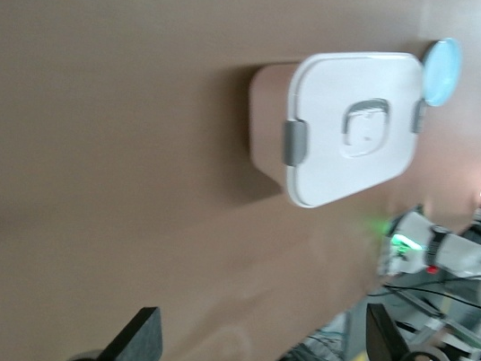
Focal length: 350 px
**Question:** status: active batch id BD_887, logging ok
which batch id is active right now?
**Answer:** it's BD_887

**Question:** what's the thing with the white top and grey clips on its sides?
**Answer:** it's a lidded storage container, like a lunch box.

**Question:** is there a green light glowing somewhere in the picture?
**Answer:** yes, there is

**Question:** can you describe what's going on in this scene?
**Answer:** a camera looks down on a mostly empty brownish tabletop holding a closed container and a round light blue item. dark gripper fingers poke in at the bottom edge, and there's some robotic equipment with cables and a lit green area at the lower right.

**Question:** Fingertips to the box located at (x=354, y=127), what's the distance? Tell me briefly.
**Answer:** Estimated at 44.3 centimetres.

